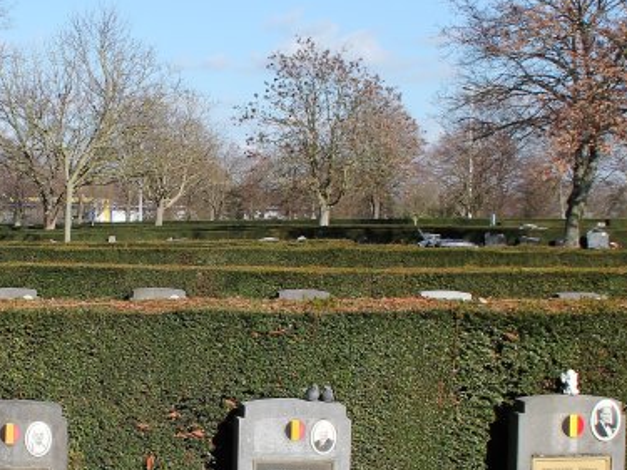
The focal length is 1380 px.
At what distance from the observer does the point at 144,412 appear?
9055 millimetres

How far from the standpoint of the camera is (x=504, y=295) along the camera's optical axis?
1932 cm

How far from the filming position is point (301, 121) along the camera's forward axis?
5768cm

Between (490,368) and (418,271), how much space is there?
9553 millimetres

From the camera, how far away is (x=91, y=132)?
5010 cm

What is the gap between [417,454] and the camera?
9422mm

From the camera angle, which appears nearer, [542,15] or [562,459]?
[562,459]

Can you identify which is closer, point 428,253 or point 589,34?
point 428,253

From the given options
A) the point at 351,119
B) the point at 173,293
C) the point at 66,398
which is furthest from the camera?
the point at 351,119

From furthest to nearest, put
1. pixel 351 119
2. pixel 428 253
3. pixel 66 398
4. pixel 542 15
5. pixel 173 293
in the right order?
1. pixel 351 119
2. pixel 542 15
3. pixel 428 253
4. pixel 173 293
5. pixel 66 398

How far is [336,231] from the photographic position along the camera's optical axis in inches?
2007

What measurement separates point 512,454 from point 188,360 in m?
2.26

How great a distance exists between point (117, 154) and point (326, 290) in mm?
35074

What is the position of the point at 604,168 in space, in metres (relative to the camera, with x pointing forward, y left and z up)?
(70.10, -14.12, 3.18)

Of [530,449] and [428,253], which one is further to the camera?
[428,253]

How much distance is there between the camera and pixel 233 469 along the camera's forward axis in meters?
9.03

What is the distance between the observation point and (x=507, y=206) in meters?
80.9

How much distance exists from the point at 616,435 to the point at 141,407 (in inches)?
125

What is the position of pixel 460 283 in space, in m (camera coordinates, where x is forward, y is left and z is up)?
(18.98, -1.97, -0.67)

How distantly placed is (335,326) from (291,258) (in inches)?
629

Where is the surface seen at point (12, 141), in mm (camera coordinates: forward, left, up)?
(51876, 11436, 3592)

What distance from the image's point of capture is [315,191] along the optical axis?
2255 inches

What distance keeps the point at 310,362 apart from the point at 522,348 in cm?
148
